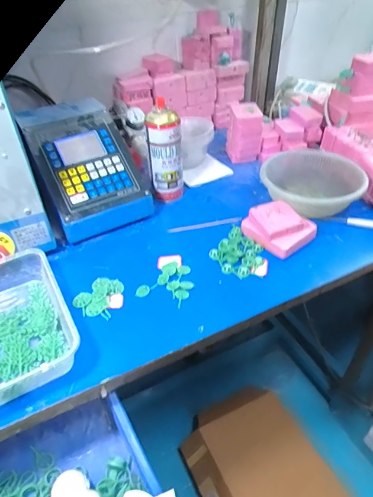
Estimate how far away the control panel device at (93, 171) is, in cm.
65.2
